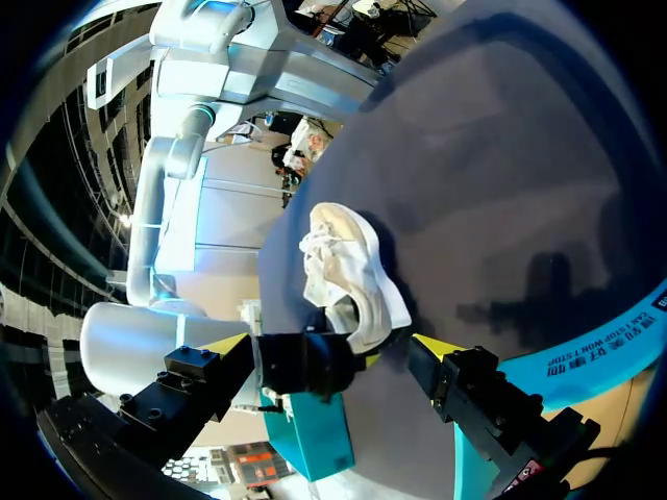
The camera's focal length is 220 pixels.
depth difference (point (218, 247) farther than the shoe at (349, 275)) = 71.9 inches
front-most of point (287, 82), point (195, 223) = Point (287, 82)
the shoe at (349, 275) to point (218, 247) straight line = 86.9 inches
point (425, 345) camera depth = 3.2 inches
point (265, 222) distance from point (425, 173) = 97.4 inches
